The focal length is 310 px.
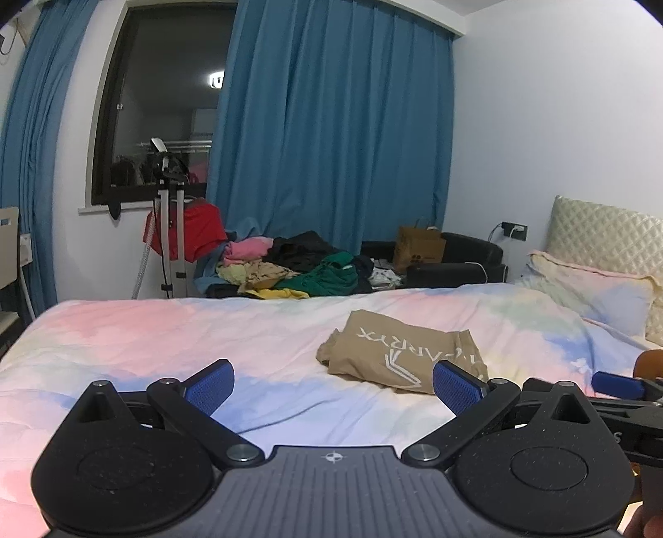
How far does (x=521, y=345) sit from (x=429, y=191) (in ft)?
5.52

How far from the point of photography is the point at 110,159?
145.4 cm

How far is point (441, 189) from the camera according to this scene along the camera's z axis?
2.13 metres

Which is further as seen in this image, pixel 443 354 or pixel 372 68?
pixel 372 68

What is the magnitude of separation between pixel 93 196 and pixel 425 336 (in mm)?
1998

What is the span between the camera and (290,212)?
186.0 cm

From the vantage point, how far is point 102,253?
1522mm

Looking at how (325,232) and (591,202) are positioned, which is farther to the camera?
(325,232)

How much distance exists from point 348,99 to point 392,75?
1.357 feet

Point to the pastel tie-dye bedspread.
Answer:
(174, 338)

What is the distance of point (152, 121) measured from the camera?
1.50 m

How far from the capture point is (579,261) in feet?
3.71

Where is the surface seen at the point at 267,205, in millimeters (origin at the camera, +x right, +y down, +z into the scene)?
(-395, -489, 1753)

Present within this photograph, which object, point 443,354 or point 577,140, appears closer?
point 443,354

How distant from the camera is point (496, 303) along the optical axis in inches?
39.09

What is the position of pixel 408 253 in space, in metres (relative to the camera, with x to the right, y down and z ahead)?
(0.474, -0.222, 1.916)

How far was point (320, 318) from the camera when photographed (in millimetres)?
810

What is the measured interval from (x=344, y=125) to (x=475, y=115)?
3.085 feet

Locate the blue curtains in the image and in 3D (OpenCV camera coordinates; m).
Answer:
[335, 136], at (0.010, -0.964, 1.793)
